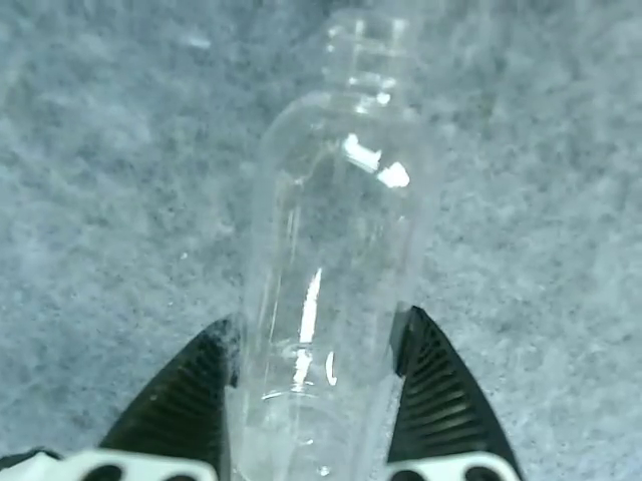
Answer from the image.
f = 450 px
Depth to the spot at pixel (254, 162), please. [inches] The camera is 4.9 in from the spot at pixel (254, 162).
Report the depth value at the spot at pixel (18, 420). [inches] 5.8 in from the camera.
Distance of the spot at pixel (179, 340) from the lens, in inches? Somewhere near 5.5 in.
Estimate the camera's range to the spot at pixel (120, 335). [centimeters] Roughly 13.8 cm.
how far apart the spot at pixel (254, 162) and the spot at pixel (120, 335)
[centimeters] Close to 6.8 cm.
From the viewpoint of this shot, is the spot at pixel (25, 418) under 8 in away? yes
